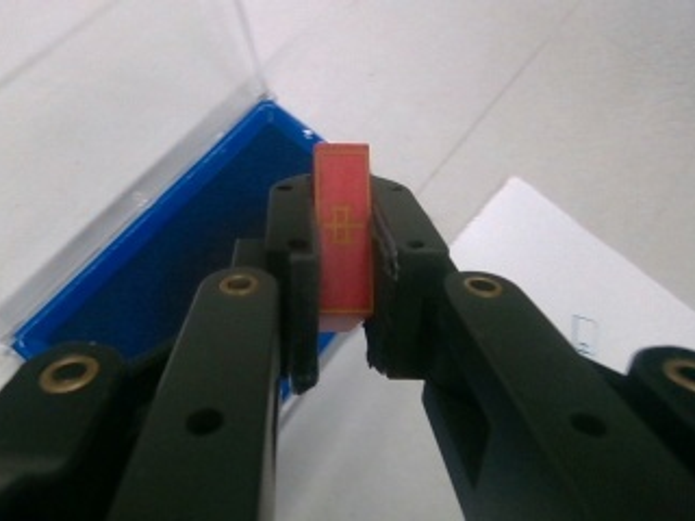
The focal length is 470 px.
**Question:** which of the blue tray at (170,248) and the thin red card at (342,231) does the camera see from farther away
**Answer:** The blue tray

**Question:** which of point (35,339) and point (394,24) does the camera see from farther away
**Answer:** Point (394,24)

**Question:** which of point (192,61) and point (372,433) does the camera see from farther away
**Answer:** Point (192,61)

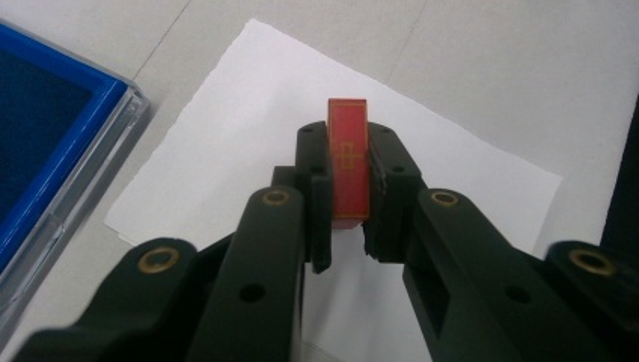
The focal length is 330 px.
**Question:** which of the red block at (347,162) and point (195,205) does the camera see from farther away
**Answer:** Point (195,205)

**Question:** which of point (287,92) and point (50,187) does the camera see from farther away
**Answer:** Point (287,92)

**Question:** which of the white sheet at (226,151) and point (558,257) does the camera see from farther away
**Answer:** The white sheet at (226,151)

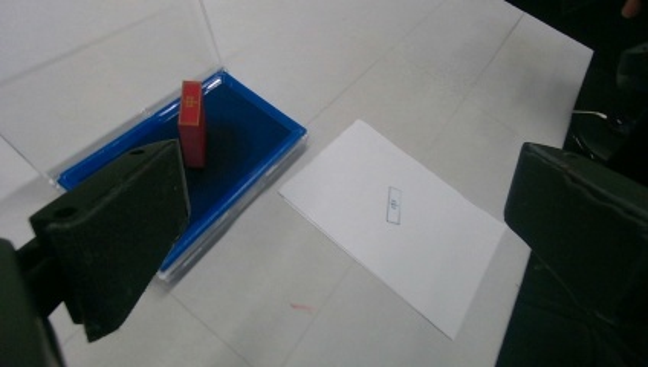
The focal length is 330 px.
**Question:** which of the red block at (191,121) and point (289,173) does the camera see from farther away
**Answer:** Point (289,173)

**Question:** which of the blue tray at (252,144) and point (291,112) does the camera see from farther away
**Answer:** Point (291,112)

**Question:** which of point (442,48) and point (307,61) does the camera see from farther away
**Answer:** Point (442,48)

